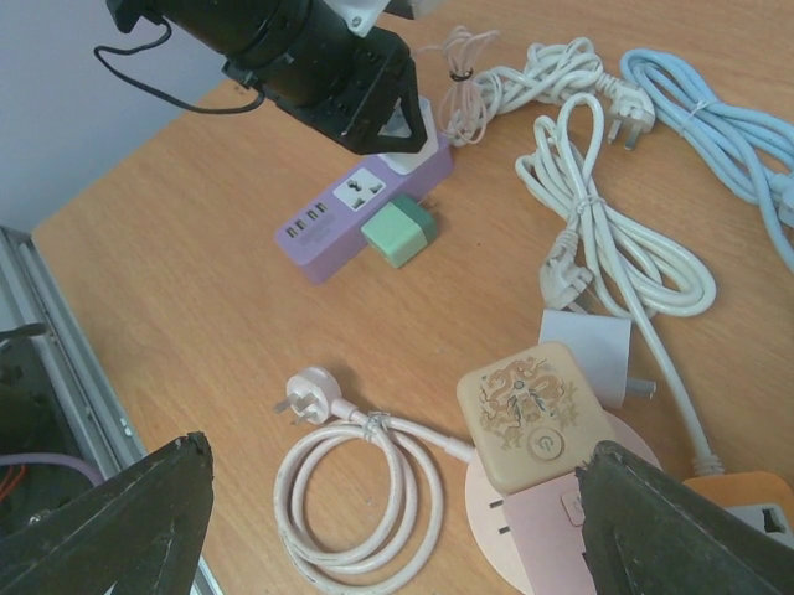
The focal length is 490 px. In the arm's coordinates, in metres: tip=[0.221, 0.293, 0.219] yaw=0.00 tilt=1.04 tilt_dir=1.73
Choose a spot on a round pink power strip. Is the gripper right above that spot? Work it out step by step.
Round pink power strip: at (484, 508)
Spot straight below the gripper: (490, 550)
Offset right in the picture ≈ -0.002 m
Offset up in the picture ≈ 0.019 m
Picture right, in the arm's axes = (cos(yaw), sin(yaw)) = (cos(0.00), sin(0.00)) = (1.000, 0.000)
Picture up, in the arm's axes = (-sin(yaw), cos(yaw)) = (0.000, 1.000)
Move = offset right * picture right + offset up * picture up = -0.002 * (1.000, 0.000) + 0.019 * (0.000, 1.000) = (-0.002, 0.019) m
Goal = tip + move = (0.221, 0.293) + (-0.002, 0.019) = (0.219, 0.312) m
Length of the move = sqrt((-0.002)^2 + 0.019^2) = 0.019 m
Lined up (within 0.02 m)? 0.019 < 0.02, so yes
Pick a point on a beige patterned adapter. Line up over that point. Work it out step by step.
Beige patterned adapter: at (536, 418)
Spot straight below the gripper: (490, 550)
Offset right in the picture ≈ 0.030 m
Offset up in the picture ≈ 0.045 m
Picture right, in the arm's axes = (cos(yaw), sin(yaw)) = (cos(0.00), sin(0.00)) = (1.000, 0.000)
Picture up, in the arm's axes = (-sin(yaw), cos(yaw)) = (0.000, 1.000)
Move = offset right * picture right + offset up * picture up = 0.030 * (1.000, 0.000) + 0.045 * (0.000, 1.000) = (0.030, 0.045) m
Goal = tip + move = (0.221, 0.293) + (0.030, 0.045) = (0.251, 0.338) m
Length of the move = sqrt(0.030^2 + 0.045^2) = 0.054 m
Lined up before moving (within 0.02 m)? 0.054 >= 0.02, so no
